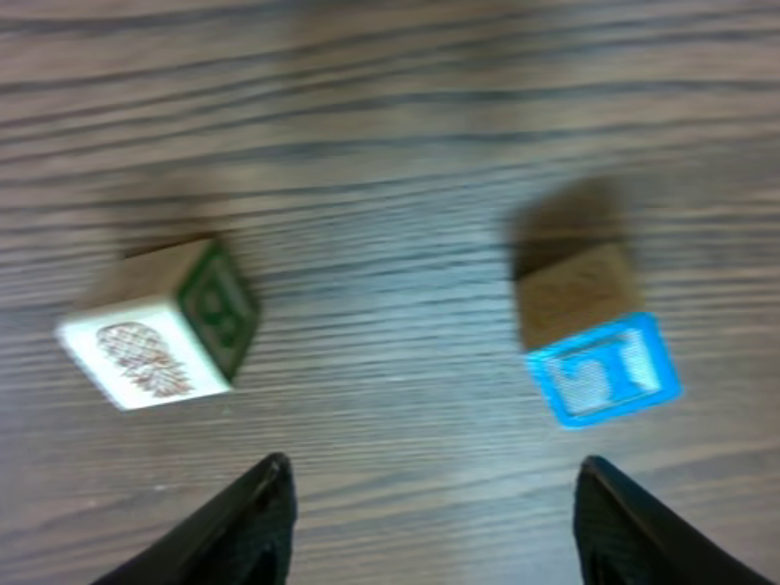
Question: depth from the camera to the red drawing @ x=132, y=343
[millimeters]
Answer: About 120 mm.

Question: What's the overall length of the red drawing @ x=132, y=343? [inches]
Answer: About 0.9 in.

